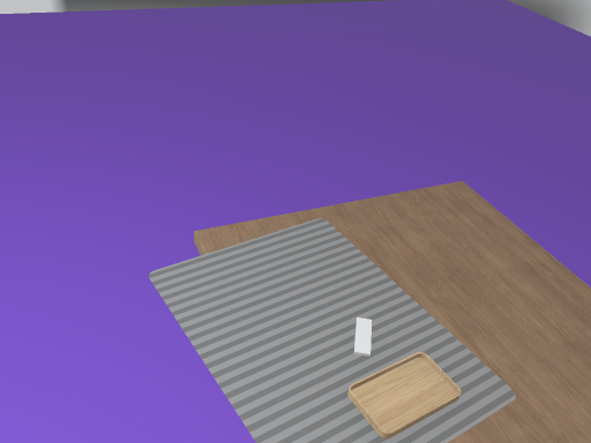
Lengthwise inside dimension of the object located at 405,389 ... 12.9 centimetres
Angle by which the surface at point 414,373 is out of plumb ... 90°
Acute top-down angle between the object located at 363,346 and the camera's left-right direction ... 82°
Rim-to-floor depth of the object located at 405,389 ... 0.8 centimetres
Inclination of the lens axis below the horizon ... 36°
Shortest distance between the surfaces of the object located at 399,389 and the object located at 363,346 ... 3.2 centimetres
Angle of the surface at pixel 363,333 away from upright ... 90°
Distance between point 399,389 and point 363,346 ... 8.1 centimetres
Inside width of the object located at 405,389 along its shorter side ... 7.6 centimetres
